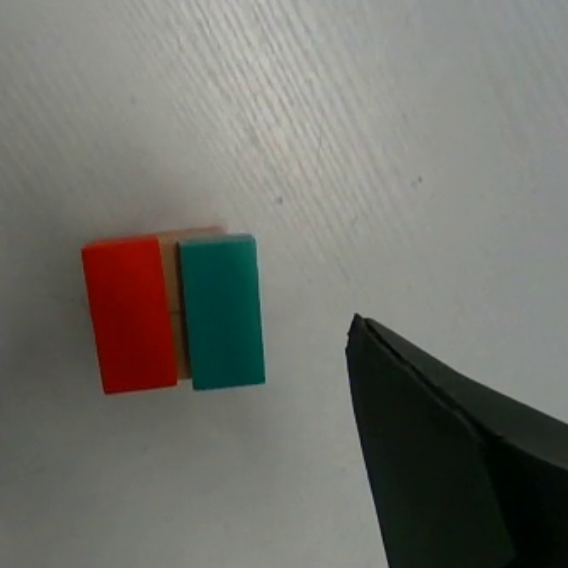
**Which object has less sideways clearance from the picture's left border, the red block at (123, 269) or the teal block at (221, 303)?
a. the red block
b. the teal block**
a. the red block

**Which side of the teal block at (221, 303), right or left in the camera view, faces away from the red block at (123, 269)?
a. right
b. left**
a. right

